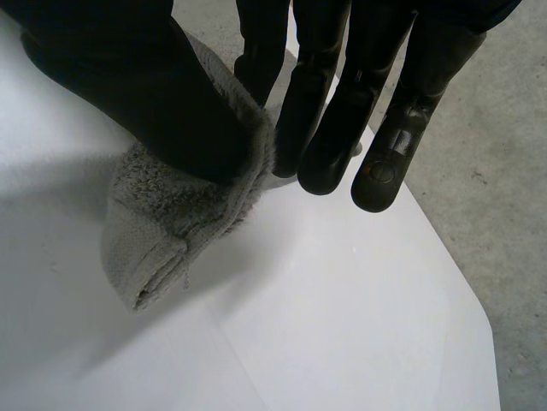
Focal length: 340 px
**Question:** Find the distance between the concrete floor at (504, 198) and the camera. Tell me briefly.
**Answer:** It's roughly 0.55 m from the lens.

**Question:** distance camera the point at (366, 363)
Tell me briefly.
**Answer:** Roughly 0.24 m from the viewpoint.

